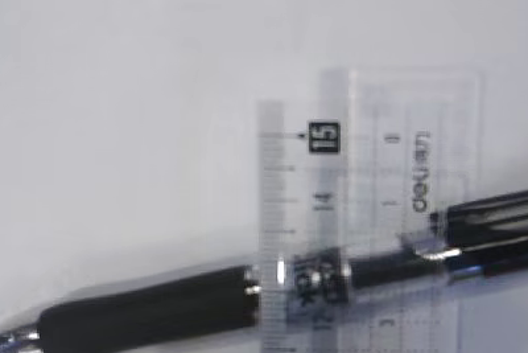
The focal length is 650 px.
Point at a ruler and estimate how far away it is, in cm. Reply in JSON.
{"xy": [362, 163], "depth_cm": 11.4}
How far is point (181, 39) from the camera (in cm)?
11.7
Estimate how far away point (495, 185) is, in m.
0.122
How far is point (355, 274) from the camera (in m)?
0.116
